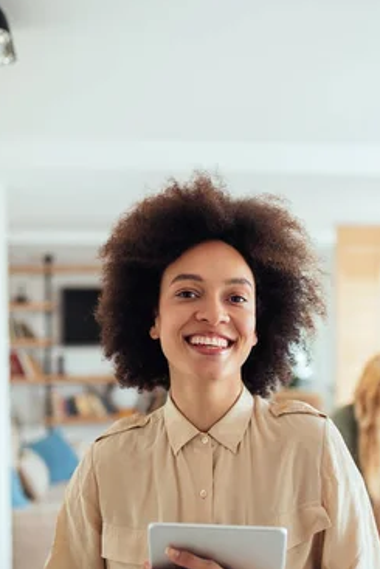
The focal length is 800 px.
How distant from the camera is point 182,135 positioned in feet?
10.7

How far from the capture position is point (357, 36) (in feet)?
6.90

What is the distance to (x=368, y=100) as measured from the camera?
2.75m

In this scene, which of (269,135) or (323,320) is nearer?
(323,320)

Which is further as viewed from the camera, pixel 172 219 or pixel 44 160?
pixel 44 160

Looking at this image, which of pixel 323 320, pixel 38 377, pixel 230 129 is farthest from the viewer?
pixel 38 377

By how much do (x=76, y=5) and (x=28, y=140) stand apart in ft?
4.62

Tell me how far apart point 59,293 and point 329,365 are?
3092 millimetres

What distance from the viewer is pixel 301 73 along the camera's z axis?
243 centimetres

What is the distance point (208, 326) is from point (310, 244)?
295mm

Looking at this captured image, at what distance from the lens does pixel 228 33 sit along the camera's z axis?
2.09 m

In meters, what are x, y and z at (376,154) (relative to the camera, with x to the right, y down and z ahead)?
(0.79, -0.56, 3.40)

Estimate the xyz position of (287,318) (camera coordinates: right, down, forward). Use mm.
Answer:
(174, 61, 1418)

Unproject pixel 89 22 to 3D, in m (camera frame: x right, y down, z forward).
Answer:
(-0.25, -0.64, 2.00)

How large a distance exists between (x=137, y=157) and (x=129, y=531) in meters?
2.27

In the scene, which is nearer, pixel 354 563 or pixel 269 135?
pixel 354 563

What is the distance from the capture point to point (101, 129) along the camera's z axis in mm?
3154

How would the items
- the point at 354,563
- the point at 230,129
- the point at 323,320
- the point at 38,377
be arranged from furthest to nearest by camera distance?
the point at 38,377, the point at 230,129, the point at 323,320, the point at 354,563

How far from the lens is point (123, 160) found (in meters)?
3.30

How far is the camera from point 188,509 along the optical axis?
1206mm

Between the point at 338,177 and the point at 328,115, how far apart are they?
552mm

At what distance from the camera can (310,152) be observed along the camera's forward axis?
11.1ft

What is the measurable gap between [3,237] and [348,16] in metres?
2.51
